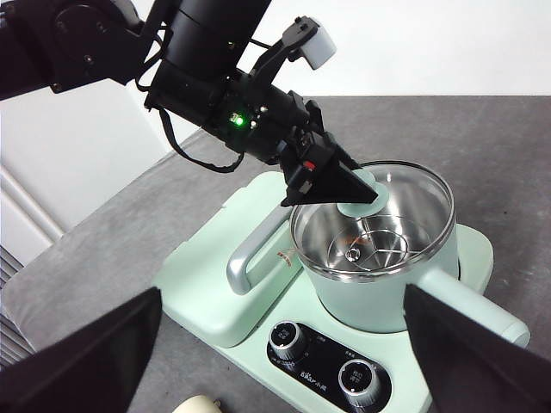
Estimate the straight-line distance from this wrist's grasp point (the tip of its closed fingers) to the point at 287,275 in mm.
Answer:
335

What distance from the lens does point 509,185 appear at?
0.529 metres

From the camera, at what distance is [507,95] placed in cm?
68.5

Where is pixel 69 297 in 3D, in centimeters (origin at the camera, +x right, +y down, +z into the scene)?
(-37.3, 16.2, 68.4)

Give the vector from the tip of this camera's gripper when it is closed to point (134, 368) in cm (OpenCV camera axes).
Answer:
(-4.0, 1.4, -1.9)

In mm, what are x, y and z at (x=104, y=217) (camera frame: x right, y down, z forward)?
(-394, 27, 864)

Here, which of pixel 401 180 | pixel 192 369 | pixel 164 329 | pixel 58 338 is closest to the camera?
pixel 401 180

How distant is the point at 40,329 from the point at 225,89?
0.580 m

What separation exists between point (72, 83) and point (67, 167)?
133.7 cm

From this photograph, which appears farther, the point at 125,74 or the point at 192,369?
the point at 192,369

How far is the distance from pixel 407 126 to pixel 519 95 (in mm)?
187

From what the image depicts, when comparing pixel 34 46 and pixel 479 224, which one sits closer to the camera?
pixel 34 46

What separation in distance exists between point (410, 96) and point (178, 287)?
0.601 metres

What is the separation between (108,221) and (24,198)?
2.439 ft

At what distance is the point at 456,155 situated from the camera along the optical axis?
0.613m

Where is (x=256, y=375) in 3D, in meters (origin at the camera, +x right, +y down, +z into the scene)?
(-0.026, 0.172, 0.392)

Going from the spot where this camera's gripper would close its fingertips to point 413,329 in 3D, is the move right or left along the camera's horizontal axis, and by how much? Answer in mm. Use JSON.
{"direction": "right", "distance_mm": 37}

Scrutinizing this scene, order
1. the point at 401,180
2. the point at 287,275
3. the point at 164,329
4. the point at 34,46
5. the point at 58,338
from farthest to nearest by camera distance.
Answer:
the point at 58,338, the point at 164,329, the point at 287,275, the point at 401,180, the point at 34,46

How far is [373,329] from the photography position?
376mm

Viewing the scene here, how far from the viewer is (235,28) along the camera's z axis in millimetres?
263

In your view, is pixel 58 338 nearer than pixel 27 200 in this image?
Yes

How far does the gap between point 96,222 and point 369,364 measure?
713mm

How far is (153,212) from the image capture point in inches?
31.65

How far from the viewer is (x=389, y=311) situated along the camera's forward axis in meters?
0.352

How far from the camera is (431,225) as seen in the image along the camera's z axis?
0.371 m

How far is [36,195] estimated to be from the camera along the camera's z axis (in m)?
1.394

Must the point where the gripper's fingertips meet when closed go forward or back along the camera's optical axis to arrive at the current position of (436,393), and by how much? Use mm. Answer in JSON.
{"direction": "back", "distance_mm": 21}
